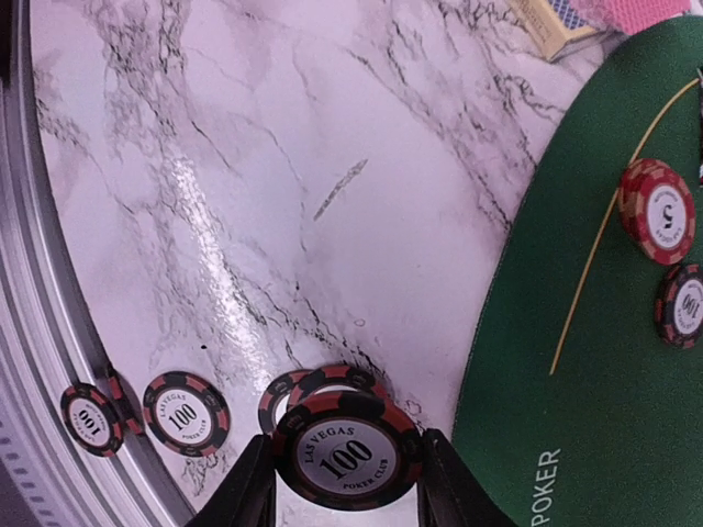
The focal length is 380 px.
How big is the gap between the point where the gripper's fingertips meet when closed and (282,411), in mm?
49

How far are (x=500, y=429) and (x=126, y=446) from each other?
0.170 m

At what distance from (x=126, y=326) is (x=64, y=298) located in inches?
1.56

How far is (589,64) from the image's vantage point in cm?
12.8

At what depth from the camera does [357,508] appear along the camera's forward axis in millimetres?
82

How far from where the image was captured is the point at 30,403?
0.147m

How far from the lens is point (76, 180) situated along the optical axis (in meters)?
0.138

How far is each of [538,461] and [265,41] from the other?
213 millimetres

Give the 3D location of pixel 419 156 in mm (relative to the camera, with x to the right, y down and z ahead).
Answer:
(28, -38, 133)

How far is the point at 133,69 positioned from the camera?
0.135m

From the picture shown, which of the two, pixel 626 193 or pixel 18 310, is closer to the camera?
pixel 626 193

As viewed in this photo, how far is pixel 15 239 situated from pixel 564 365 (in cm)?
26.2

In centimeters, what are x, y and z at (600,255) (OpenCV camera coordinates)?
(10.6, -0.2, 13.1)

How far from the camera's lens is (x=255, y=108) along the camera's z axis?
13.4 centimetres

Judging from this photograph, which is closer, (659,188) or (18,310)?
(659,188)

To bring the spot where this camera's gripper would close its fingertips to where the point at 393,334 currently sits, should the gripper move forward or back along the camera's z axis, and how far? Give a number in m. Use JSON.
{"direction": "forward", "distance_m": 0.043}

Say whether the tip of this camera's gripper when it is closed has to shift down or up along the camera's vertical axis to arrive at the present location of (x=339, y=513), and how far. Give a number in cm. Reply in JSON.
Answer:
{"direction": "down", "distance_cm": 6.0}

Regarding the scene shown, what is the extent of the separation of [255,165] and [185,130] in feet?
0.112

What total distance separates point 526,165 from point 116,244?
0.168 meters

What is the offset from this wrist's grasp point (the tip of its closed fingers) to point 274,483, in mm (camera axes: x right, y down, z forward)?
(-15, -5, -25)

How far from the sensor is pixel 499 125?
0.131 metres

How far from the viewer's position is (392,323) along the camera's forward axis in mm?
137

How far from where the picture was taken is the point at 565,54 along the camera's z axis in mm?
125

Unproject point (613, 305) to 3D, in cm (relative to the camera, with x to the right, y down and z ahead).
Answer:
(11.5, 1.9, 13.2)
